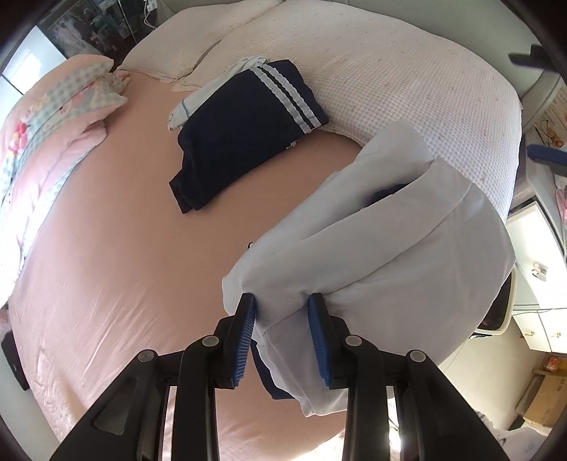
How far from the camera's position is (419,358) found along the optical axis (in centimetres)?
6.1

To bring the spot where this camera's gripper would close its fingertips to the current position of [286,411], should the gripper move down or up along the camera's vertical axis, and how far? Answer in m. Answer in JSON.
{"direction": "down", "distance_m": 0.156}

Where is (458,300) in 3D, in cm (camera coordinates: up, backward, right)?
(-3.7, -10.5, 11.4)

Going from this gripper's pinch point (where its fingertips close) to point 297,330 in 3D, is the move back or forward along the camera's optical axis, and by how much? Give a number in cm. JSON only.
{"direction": "back", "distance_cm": 2.1}

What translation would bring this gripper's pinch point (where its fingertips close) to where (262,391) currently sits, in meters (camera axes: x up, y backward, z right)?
(-0.131, -0.076, -0.022)

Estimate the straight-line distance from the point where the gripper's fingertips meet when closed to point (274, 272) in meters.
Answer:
0.024

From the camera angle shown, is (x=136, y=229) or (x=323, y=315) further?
(x=136, y=229)

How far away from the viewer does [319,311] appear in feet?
0.309

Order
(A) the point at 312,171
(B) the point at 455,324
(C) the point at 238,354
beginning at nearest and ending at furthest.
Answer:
(C) the point at 238,354, (B) the point at 455,324, (A) the point at 312,171

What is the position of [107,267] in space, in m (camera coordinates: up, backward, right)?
(-0.045, -0.322, -0.333)

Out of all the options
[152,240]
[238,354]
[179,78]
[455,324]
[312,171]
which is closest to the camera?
[238,354]

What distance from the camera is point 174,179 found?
0.921 feet

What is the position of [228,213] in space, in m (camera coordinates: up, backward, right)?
(0.038, -0.273, -0.067)

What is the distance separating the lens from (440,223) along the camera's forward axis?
11.7 cm

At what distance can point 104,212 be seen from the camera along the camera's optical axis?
13.91 inches

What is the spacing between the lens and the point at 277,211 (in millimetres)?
255

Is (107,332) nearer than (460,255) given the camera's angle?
No

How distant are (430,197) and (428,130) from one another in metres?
0.121

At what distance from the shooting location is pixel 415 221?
113 mm

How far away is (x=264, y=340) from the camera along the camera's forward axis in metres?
0.112

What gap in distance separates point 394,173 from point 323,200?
0.167ft

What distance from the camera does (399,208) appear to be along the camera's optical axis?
11.5cm

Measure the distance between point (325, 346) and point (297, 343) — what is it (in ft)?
0.114

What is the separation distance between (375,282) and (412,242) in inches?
1.30

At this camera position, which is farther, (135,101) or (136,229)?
(135,101)

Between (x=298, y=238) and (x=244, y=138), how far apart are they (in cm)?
18.6

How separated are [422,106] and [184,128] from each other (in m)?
0.306
